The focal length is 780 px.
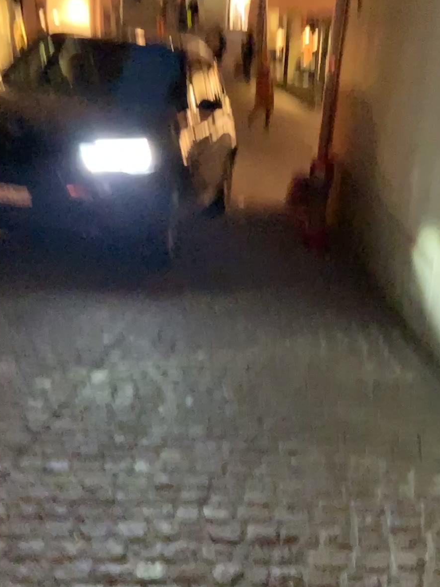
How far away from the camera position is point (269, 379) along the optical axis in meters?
3.71

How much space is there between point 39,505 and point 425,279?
2543 millimetres

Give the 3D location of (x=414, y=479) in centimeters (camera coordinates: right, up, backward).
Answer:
(68, -65, -269)

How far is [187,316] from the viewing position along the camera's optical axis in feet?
15.7

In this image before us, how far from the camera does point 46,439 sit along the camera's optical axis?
307 cm

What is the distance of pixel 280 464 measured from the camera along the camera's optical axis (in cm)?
283

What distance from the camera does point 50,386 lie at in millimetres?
3588

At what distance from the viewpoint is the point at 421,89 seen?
4733mm

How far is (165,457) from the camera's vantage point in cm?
291

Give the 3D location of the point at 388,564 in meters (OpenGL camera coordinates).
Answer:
(0.48, -0.78, -2.18)

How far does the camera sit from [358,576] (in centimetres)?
213

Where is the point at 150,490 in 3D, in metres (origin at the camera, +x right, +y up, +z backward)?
(-0.24, -0.68, -2.66)

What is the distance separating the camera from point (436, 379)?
372 cm
